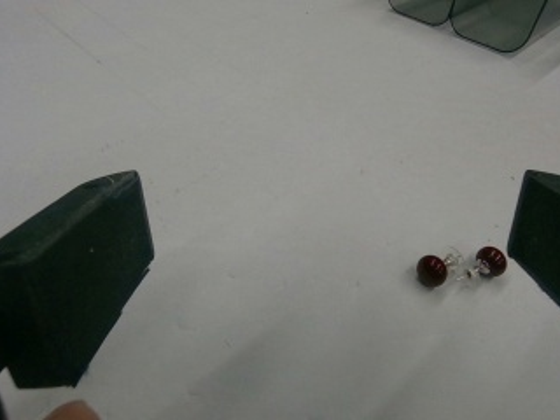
Input: Please compare point (475,116) and point (433,56) and say which is nearer to the camera.
Output: point (475,116)
Input: point (382,259) further from lens than point (20,151)
(yes/no)
Output: no
Input: Between point (20,151) and point (399,18), how far is it? Use metres.
Output: 0.281 m
Input: Need depth of point (32,200) from the camera. Use metres.
Output: 0.165 m
Input: Next, the distance between point (475,116) and point (32,200). Use metres.
Output: 0.225 m
